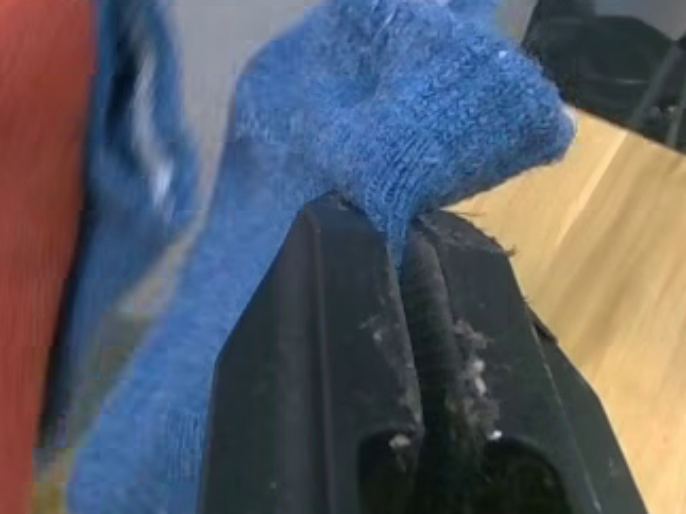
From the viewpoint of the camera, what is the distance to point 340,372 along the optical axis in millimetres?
66

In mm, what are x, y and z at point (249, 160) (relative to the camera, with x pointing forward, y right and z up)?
(118, -13, 14)

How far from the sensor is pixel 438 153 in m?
0.09

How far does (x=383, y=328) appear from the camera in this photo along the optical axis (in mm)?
72

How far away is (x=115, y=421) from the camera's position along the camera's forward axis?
108 mm

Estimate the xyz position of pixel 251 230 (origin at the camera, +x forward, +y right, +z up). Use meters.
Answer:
(0.111, -0.012, 0.004)

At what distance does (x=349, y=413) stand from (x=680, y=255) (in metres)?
0.46

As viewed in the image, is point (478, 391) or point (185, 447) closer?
point (478, 391)

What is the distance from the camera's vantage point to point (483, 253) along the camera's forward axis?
0.272 feet

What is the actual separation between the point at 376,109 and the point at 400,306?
31mm

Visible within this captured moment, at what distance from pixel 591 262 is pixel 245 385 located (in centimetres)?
43.4

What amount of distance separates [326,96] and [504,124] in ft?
0.08

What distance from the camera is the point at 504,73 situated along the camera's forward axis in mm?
96

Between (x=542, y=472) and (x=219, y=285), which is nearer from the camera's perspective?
(x=542, y=472)

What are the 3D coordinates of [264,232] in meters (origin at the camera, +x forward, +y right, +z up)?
(0.108, -0.010, 0.003)

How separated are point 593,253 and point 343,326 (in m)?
0.44

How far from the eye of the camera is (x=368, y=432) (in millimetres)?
63

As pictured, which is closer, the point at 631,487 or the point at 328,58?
the point at 631,487

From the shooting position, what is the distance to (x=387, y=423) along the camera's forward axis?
0.208 feet

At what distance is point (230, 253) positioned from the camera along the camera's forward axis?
11.2cm
